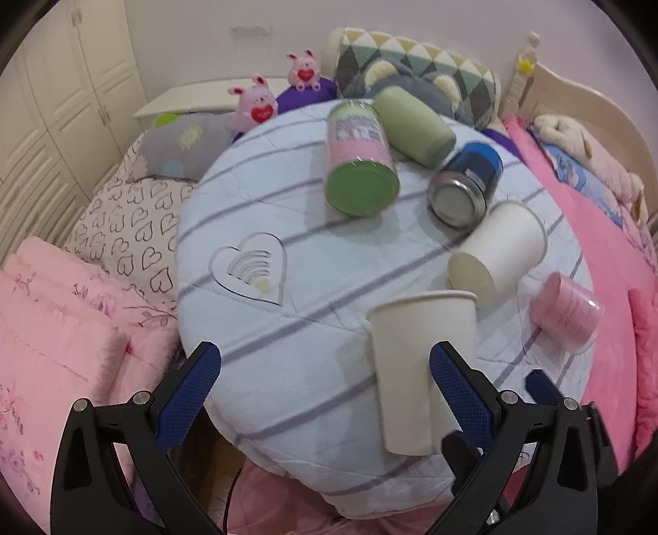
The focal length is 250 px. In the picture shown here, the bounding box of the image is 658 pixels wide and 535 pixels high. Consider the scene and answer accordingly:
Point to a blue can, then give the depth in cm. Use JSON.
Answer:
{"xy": [465, 185], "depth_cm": 18.7}

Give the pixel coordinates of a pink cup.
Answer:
[568,313]

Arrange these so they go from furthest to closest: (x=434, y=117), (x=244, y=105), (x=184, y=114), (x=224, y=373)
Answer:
1. (x=184, y=114)
2. (x=244, y=105)
3. (x=434, y=117)
4. (x=224, y=373)

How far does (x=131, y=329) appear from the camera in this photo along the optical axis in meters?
0.409

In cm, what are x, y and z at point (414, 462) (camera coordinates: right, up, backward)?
(6.0, -12.7, -12.4)

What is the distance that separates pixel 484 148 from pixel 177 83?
171.3cm

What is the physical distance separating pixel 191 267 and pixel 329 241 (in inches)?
4.60

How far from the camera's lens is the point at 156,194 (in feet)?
2.613

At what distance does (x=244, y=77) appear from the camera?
101.9 cm

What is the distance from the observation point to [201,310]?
0.173 metres

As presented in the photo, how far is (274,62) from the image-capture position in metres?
0.929

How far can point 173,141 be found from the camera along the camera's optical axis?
77.8cm

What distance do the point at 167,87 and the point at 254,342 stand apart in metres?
1.802

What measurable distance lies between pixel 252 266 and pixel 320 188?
0.104m

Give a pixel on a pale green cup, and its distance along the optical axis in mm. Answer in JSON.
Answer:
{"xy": [415, 119], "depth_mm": 239}

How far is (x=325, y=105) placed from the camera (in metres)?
0.345

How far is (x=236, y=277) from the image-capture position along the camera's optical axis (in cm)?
18.6

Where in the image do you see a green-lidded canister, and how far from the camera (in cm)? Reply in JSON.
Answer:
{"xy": [362, 165], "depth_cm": 17.8}

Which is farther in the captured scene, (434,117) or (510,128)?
(510,128)

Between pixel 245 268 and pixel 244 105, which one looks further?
pixel 244 105

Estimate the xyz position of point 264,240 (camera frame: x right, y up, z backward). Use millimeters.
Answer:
(-48, 25, -204)
